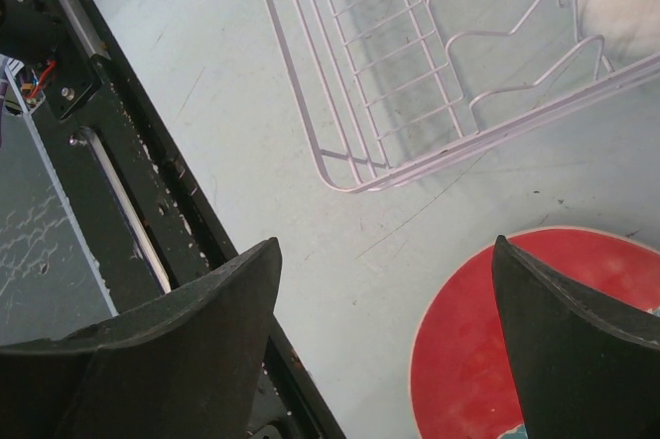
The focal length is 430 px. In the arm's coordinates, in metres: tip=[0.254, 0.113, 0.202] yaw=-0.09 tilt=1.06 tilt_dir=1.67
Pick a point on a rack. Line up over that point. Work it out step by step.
Rack: pixel (455, 57)
Going straight down, the gripper lands at: (466, 255)
Gap right in the image ~ -0.005 m
Gap up in the image ~ 0.161 m
Image right, in the arm's axes = (cos(yaw), sin(yaw)) = (cos(-0.09), sin(-0.09)) = (0.996, -0.090)
Image up, in the arm's axes = (-sin(yaw), cos(yaw)) = (0.090, 0.996)
Move = gap right * image right + gap up * image up = -0.005 * (0.996, -0.090) + 0.161 * (0.090, 0.996) = (0.010, 0.161) m
New position = tip + move = (0.254, 0.113) + (0.010, 0.161) = (0.264, 0.274) m
Distance to move = sqrt(0.010**2 + 0.161**2) = 0.161 m
Lined up before the move (within 0.02 m)? 0.161 >= 0.02, so no
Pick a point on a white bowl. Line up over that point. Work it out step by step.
White bowl: pixel (653, 5)
Going straight down, the gripper lands at: (466, 255)
Gap right in the image ~ 0.122 m
Gap up in the image ~ 0.141 m
Image right, in the arm's axes = (cos(yaw), sin(yaw)) = (cos(-0.09), sin(-0.09)) = (0.996, -0.090)
Image up, in the arm's axes = (-sin(yaw), cos(yaw)) = (0.090, 0.996)
Move = gap right * image right + gap up * image up = 0.122 * (0.996, -0.090) + 0.141 * (0.090, 0.996) = (0.134, 0.129) m
New position = tip + move = (0.254, 0.113) + (0.134, 0.129) = (0.388, 0.242) m
Distance to move = sqrt(0.134**2 + 0.129**2) = 0.186 m
Lined up before the move (within 0.02 m)? 0.186 >= 0.02, so no
